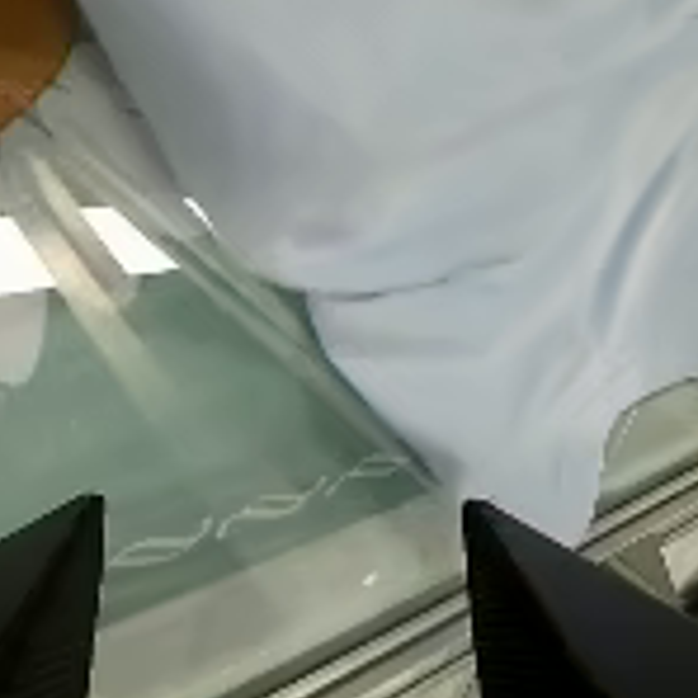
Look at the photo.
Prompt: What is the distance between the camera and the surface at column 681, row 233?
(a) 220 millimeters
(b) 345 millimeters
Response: (b) 345 millimeters

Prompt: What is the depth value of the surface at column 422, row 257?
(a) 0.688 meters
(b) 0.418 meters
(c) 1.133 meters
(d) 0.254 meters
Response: (d) 0.254 meters

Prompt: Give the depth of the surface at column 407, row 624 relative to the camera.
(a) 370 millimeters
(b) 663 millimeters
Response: (a) 370 millimeters

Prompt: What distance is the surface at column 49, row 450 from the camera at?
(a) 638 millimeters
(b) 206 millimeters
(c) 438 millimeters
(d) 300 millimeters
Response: (b) 206 millimeters

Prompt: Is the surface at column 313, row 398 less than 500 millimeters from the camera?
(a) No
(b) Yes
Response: (b) Yes

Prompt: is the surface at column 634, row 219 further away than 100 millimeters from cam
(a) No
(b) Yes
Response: (b) Yes

